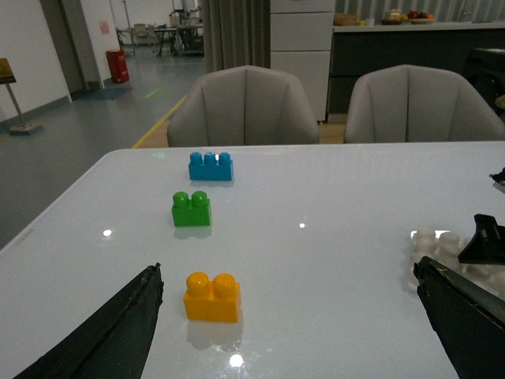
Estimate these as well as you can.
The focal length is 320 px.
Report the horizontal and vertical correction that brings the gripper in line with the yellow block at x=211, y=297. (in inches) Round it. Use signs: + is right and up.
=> [-2, -9]
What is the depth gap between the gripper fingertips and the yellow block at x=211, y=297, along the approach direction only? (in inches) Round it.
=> 7
